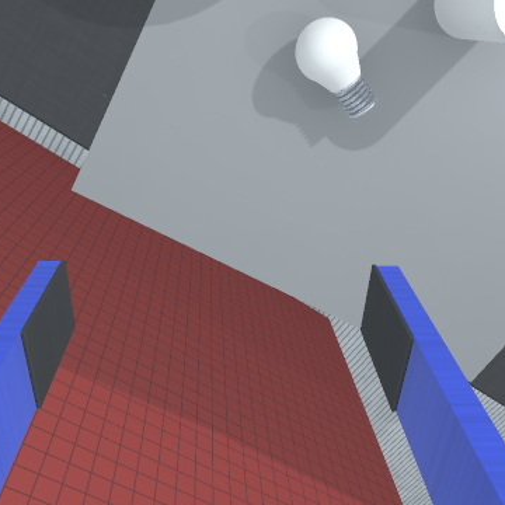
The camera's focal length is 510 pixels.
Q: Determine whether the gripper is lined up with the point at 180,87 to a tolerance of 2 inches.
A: yep
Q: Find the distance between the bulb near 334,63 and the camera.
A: 9.6 inches
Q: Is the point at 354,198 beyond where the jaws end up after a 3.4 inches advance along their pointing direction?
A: yep
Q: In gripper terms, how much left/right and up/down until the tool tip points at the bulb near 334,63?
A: 2.2 inches to the right, 1.6 inches up
